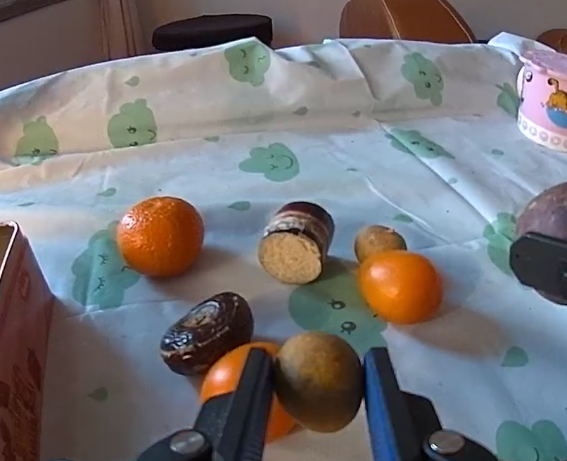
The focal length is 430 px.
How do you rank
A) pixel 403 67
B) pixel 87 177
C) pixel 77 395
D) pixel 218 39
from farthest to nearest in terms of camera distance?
1. pixel 218 39
2. pixel 403 67
3. pixel 87 177
4. pixel 77 395

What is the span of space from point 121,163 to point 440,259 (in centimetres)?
24.7

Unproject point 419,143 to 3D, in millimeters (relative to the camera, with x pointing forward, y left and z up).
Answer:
(345, -114, 75)

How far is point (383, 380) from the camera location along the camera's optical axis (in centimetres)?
9.8

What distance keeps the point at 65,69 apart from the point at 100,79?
174.2cm

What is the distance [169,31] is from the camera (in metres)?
1.868

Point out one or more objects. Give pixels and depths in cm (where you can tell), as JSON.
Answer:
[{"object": "small brown round fruit", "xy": [319, 381], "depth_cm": 10.6}, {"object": "pink tin", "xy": [17, 333], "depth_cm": 15.2}, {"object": "orange", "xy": [228, 375]}, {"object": "dark pastry", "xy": [207, 331], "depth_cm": 15.9}, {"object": "tablecloth", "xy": [470, 355], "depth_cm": 17.3}, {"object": "cut roll cake", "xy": [298, 242], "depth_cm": 19.9}]

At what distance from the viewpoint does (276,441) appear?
14.4 cm

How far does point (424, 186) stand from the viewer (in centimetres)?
28.7

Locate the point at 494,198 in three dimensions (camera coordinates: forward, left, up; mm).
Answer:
(271, -145, 23)

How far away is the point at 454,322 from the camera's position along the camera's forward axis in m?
0.188

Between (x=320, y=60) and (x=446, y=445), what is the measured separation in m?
0.388

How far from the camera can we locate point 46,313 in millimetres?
191

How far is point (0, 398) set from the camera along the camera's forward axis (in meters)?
0.123

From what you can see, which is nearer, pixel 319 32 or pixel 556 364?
pixel 556 364

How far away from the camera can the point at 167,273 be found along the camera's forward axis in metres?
0.211

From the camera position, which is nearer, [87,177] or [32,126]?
[87,177]

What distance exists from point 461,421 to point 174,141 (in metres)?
0.296
